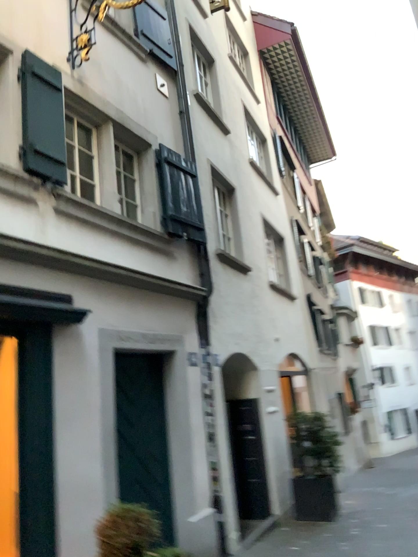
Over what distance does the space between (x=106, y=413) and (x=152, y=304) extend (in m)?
1.29

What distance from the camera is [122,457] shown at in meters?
4.02

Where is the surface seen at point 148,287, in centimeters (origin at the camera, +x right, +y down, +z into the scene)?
(-63, 15, 494)

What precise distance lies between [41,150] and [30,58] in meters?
0.87

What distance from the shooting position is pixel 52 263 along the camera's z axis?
3.83 metres

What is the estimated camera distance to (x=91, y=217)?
4402 millimetres

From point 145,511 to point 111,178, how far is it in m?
3.23

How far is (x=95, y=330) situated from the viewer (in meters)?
4.12

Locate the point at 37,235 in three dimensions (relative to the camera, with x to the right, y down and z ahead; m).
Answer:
(-1.37, -0.30, 3.74)

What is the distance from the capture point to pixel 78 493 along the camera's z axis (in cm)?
360

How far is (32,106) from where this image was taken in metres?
3.97

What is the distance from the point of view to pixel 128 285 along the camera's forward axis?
468cm

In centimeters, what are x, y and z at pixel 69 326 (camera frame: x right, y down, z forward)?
(-114, 44, 385)

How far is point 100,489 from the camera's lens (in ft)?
12.4

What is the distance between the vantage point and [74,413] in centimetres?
371
